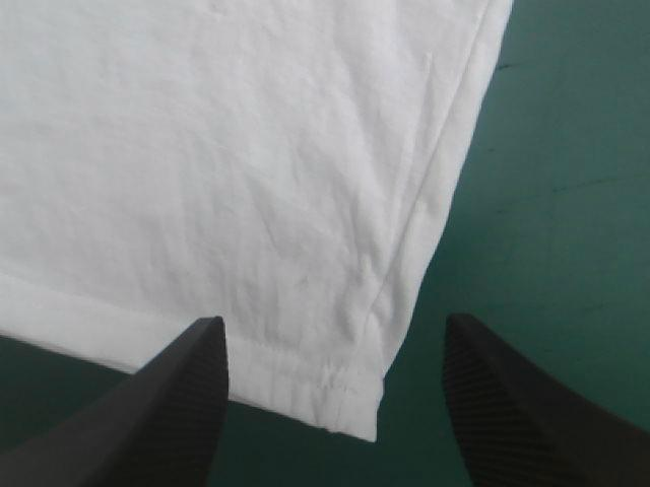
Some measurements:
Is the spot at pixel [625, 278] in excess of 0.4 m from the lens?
nope
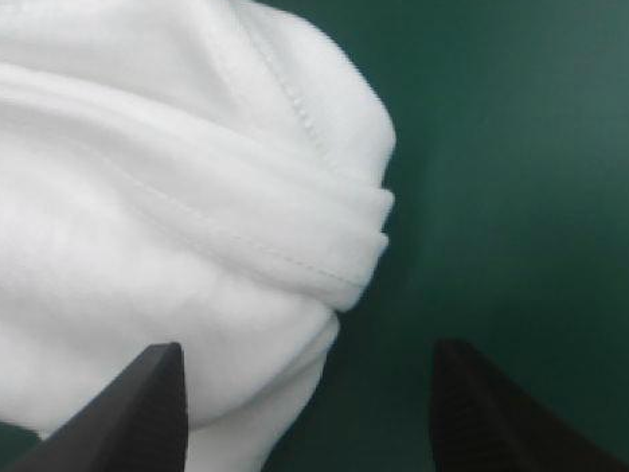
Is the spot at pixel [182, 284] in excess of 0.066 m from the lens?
yep
